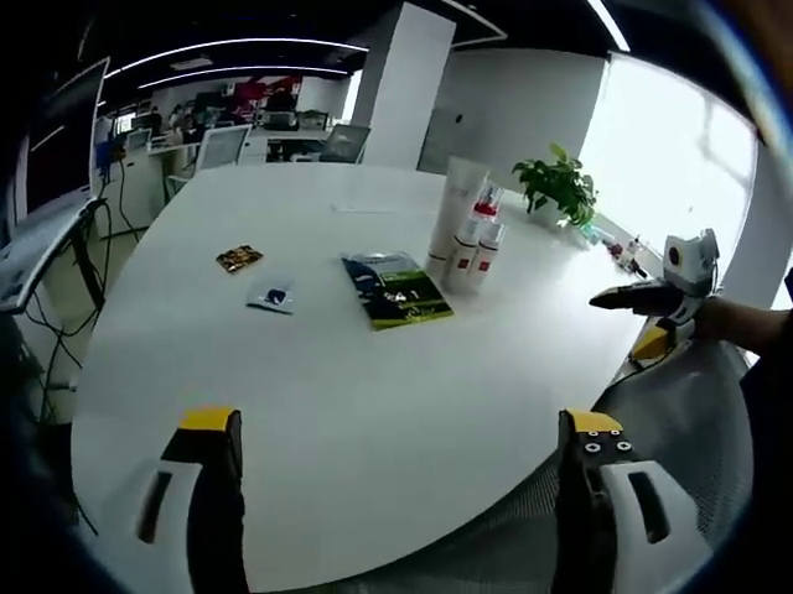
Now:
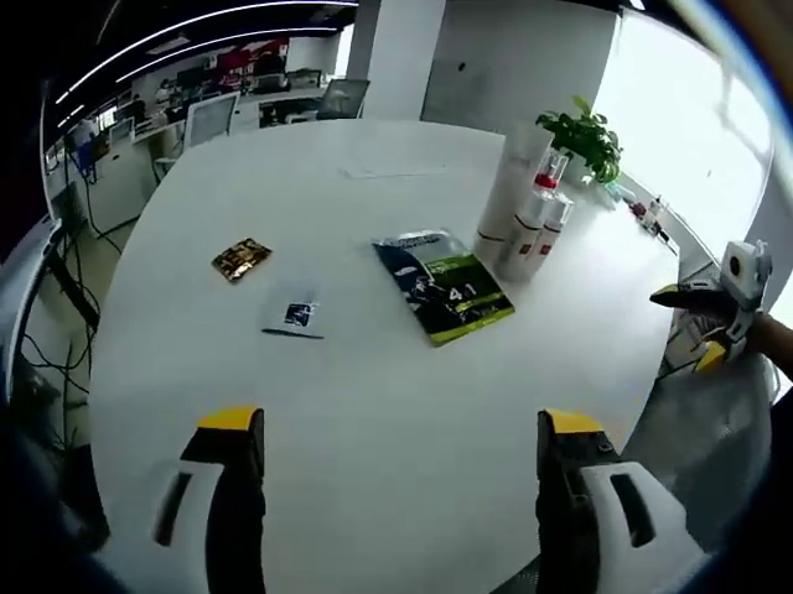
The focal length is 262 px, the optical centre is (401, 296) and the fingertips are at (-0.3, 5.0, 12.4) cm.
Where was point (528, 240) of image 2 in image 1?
[465, 256]
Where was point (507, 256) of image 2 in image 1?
[449, 271]
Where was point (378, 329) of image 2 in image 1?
[335, 315]
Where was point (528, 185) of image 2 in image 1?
[466, 211]
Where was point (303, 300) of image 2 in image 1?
[281, 287]
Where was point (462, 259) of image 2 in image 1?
[413, 273]
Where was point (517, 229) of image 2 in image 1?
[455, 247]
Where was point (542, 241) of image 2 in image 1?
[480, 258]
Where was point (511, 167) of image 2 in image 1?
[451, 197]
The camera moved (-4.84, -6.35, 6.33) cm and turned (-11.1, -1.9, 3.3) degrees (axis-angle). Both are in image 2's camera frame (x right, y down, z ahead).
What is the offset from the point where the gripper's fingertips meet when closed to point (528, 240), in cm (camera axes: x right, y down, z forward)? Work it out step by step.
In image 1: (465, 256)
Lens distortion: too large to triangulate
Depth by eye ≈ 26.5 cm
Right of the camera ≈ 14.2 cm
Down from the camera ≈ -6.2 cm
Offset = (right, down, depth) − fingertips = (14.2, -6.2, 26.5) − (-0.3, 5.0, 12.4) = (14.5, -11.2, 14.1) cm
Would the fingertips close on that exact spot? no
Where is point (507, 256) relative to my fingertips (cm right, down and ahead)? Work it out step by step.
In image 1: (449, 271)
Lens distortion: too large to triangulate
Depth by eye ≈ 29.0 cm
Right of the camera ≈ 12.5 cm
Down from the camera ≈ -4.7 cm
Offset = (right, down, depth) − fingertips = (12.5, -4.7, 29.0) − (-0.3, 5.0, 12.4) = (12.8, -9.7, 16.6) cm
Would the fingertips close on that exact spot? no
